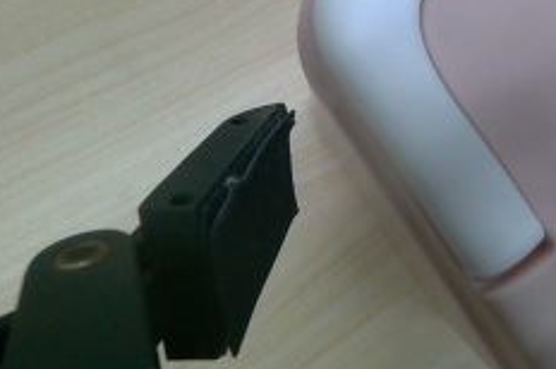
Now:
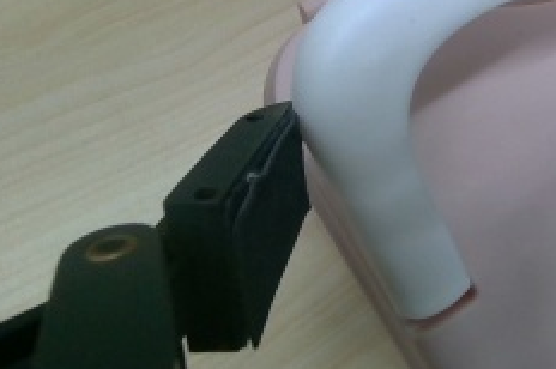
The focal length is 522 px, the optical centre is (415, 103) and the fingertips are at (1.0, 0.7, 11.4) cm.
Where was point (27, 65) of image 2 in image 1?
[24, 12]
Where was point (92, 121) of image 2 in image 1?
[99, 71]
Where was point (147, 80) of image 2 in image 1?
[156, 24]
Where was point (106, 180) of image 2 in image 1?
[120, 134]
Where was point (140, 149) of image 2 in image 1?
[153, 100]
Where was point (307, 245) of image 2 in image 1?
[337, 193]
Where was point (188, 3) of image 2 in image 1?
out of view
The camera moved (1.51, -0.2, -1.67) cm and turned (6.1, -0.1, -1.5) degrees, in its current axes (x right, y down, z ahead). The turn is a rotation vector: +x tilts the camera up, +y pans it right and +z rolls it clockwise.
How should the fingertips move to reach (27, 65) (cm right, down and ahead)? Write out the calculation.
Match in image 1: (24, 12)
Lens distortion: small
Corrected for the turn = (24, 12) rotated by (-6.1, 0.1, 1.5) degrees = (33, 59)
Shift in x = 33 − 27 = 6 px, too small to triangulate
Depth by eye ≈ 25.5 cm
Right of the camera ≈ -19.2 cm
Down from the camera ≈ -1.9 cm
From the fingertips = (right, down, depth) − fingertips = (-19.2, -1.9, 25.5) − (1.0, 0.7, 11.4) = (-20.2, -2.6, 14.1) cm
Would closing now pinch that exact spot? no
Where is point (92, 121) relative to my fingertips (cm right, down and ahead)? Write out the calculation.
Match in image 1: (99, 71)
Lens distortion: small
Corrected for the turn = (99, 71) rotated by (-6.1, 0.1, 1.5) degrees = (101, 118)
Shift in x = 101 − 92 = 9 px, too small to triangulate
Depth by eye ≈ 25.5 cm
Right of the camera = (x − centre x) × depth / focal length = (92 − 415) × 25.5 / 522 = -15.8 cm
Down from the camera = (y − centre y) × depth / focal length = (121 − 103) × 25.5 / 522 = 0.9 cm
From the fingertips = (right, down, depth) − fingertips = (-15.8, 0.9, 25.5) − (1.0, 0.7, 11.4) = (-16.8, 0.2, 14.1) cm
Would closing now pinch that exact spot? no
